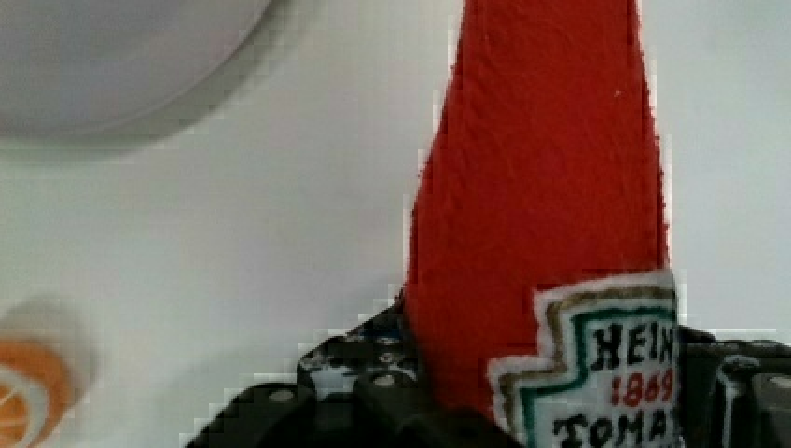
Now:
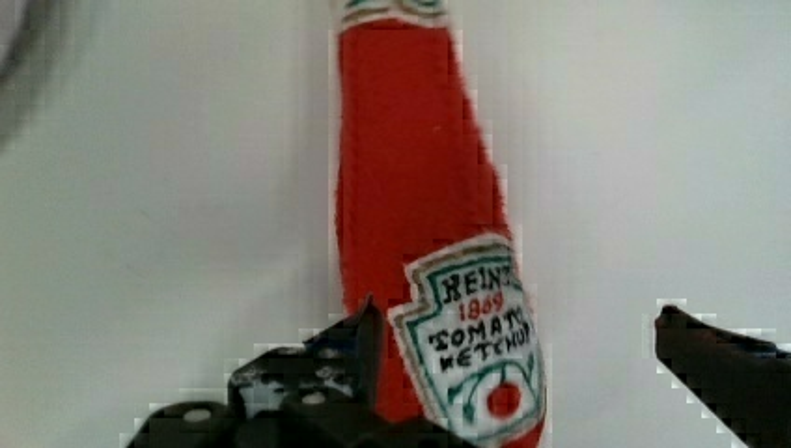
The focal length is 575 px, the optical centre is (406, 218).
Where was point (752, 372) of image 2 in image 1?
on the gripper
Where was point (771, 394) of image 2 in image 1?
on the gripper
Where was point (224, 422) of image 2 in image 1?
on the gripper
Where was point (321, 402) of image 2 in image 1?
on the gripper
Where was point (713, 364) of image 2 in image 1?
on the gripper
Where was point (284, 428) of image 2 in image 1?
on the gripper
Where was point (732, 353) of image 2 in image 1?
on the gripper
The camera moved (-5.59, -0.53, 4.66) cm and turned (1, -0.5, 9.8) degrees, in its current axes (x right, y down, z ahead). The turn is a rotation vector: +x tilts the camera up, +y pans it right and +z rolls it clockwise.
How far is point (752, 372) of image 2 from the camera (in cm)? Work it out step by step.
In image 1: it moves with the camera, so can't triangulate
Depth by eye ≈ 12.5 cm
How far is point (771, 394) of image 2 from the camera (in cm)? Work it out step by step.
In image 1: it moves with the camera, so can't triangulate
Depth by eye ≈ 11.9 cm
